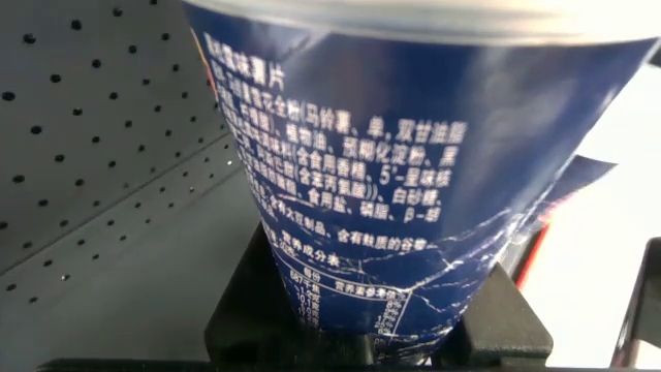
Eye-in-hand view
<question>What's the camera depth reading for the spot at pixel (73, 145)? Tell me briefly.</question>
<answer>The camera is 8.9 inches from the spot at pixel (73, 145).</answer>
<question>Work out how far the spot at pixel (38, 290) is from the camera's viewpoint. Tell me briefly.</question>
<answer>Maybe 10.0 inches.</answer>
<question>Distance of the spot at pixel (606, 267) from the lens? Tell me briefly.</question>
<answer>That's 20.9 inches.</answer>
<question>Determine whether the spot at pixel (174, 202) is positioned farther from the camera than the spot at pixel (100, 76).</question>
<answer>yes</answer>
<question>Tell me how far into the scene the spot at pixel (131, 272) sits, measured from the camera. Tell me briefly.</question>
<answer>The spot at pixel (131, 272) sits about 11.8 inches away.</answer>
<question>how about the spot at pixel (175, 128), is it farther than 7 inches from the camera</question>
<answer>yes</answer>
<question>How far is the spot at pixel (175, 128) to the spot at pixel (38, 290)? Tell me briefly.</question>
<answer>I'd say 6.4 inches.</answer>
